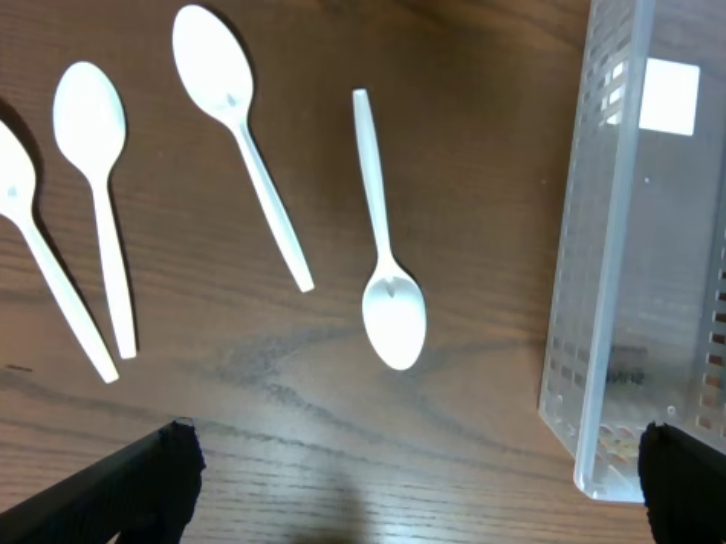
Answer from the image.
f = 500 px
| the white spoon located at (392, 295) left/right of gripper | left |
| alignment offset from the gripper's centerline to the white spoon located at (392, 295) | 1 cm to the left / 7 cm down |
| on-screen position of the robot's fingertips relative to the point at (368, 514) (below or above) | above |
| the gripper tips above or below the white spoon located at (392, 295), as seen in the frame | below |
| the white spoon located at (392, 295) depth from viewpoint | 30 cm |
